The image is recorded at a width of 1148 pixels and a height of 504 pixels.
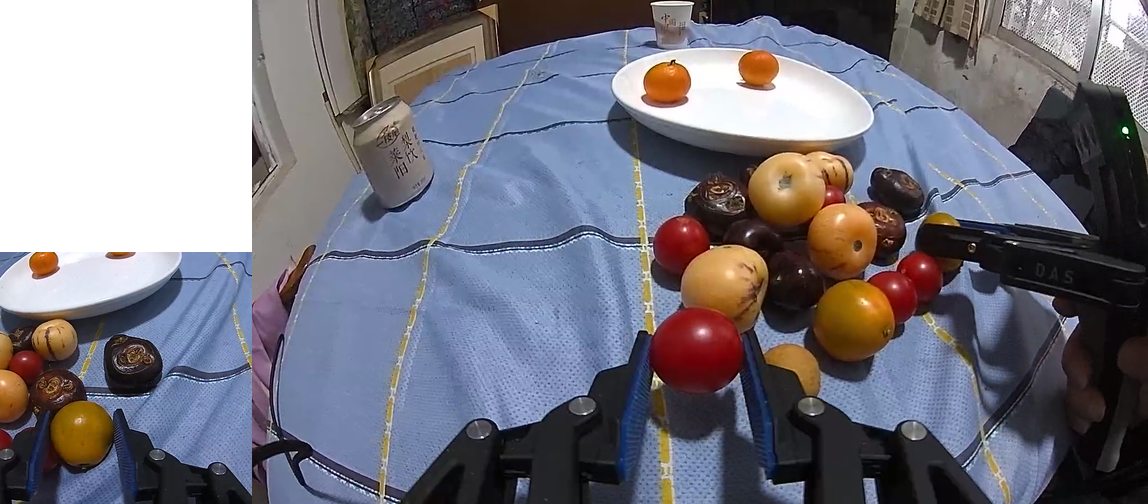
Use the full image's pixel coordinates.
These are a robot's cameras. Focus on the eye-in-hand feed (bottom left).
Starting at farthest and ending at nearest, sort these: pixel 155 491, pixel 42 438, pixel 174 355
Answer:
1. pixel 174 355
2. pixel 42 438
3. pixel 155 491

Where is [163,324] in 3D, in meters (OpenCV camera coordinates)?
(0.038, -0.051, 0.196)

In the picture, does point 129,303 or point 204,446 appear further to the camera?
point 129,303

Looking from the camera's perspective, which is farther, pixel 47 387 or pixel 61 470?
pixel 47 387

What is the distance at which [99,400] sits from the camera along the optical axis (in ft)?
0.508

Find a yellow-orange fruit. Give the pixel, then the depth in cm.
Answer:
(81,436), 10.8 cm

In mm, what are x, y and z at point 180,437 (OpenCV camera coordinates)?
(35, 38, 128)

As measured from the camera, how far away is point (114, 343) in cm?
15.9

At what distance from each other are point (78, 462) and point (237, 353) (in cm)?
14.8

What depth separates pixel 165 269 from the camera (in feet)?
0.771

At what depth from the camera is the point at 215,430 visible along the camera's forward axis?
12.6cm

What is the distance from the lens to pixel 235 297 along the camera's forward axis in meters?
0.200

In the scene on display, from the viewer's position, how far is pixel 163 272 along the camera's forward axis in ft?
0.770

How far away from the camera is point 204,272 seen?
0.809 feet

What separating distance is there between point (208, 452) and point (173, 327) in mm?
116

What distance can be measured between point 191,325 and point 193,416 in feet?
0.288

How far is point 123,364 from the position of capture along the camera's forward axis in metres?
0.148

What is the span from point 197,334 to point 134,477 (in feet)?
0.460
